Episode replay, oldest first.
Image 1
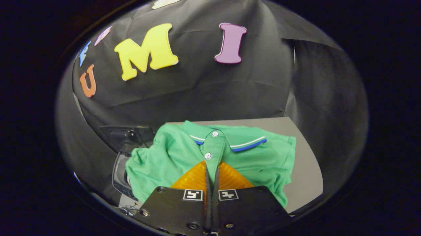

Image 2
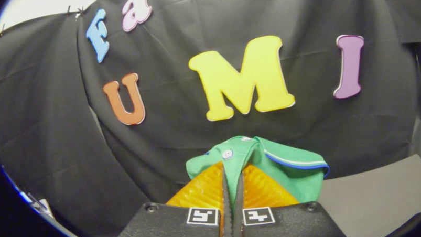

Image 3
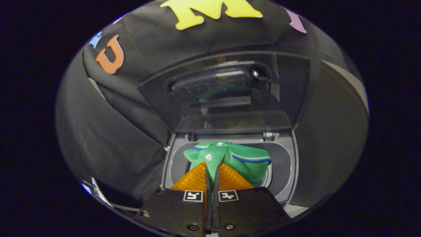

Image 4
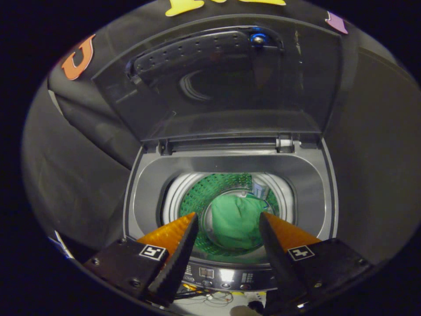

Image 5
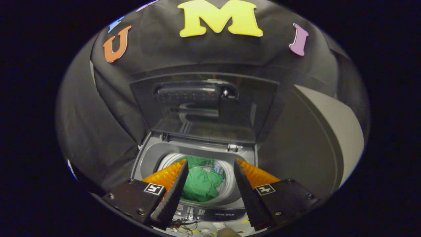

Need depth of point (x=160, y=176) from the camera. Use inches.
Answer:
3.6 inches
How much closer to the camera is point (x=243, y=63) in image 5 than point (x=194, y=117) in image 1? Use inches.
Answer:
10.3 inches
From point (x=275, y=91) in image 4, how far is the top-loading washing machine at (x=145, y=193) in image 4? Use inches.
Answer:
11.9 inches
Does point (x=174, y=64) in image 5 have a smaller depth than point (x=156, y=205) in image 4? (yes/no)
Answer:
No
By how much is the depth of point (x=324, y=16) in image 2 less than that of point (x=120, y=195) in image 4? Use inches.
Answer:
20.2 inches
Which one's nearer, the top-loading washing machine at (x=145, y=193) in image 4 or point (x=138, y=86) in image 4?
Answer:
Point (x=138, y=86) in image 4
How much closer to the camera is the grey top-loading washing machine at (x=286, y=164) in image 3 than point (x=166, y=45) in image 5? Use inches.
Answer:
6.2 inches
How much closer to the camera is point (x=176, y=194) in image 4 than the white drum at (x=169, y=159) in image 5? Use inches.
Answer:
1.9 inches
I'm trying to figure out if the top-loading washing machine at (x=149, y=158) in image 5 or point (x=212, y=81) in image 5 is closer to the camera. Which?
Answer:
Point (x=212, y=81) in image 5
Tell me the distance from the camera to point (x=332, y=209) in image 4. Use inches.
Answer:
5.2 inches
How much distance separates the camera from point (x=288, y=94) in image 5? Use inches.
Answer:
19.7 inches
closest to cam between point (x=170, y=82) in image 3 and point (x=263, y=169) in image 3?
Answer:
Point (x=263, y=169) in image 3
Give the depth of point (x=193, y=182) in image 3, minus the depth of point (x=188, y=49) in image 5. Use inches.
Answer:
-11.0 inches
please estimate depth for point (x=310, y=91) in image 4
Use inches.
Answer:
5.3 inches
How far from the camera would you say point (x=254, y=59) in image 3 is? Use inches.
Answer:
5.1 inches
